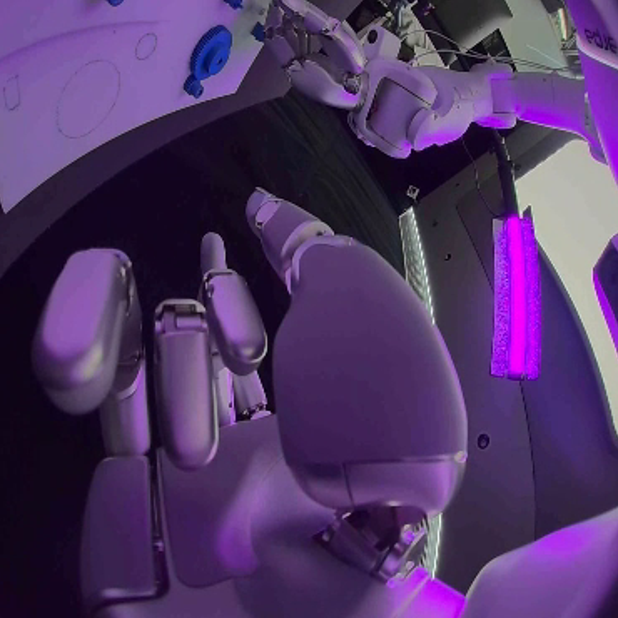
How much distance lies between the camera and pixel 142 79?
12.8cm

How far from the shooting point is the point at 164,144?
0.883 ft

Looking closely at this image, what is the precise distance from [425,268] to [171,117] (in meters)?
2.186

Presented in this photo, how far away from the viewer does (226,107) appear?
14.50 inches

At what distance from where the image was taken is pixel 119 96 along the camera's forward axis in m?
0.117

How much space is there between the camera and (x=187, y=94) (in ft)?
0.702

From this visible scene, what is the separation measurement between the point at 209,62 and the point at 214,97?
12.6cm

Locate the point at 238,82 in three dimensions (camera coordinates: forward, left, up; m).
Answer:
(0.312, 0.118, 0.332)

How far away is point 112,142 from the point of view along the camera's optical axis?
16.0 cm

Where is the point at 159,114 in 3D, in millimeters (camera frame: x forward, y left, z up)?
(193, 179, 194)

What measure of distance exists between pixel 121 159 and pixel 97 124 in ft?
0.316

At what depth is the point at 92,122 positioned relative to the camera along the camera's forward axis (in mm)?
108

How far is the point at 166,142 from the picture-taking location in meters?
0.269

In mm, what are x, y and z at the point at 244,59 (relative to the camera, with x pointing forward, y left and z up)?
(262, 91, 324)

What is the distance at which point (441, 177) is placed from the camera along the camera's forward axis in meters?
2.313

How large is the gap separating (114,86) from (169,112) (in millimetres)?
117
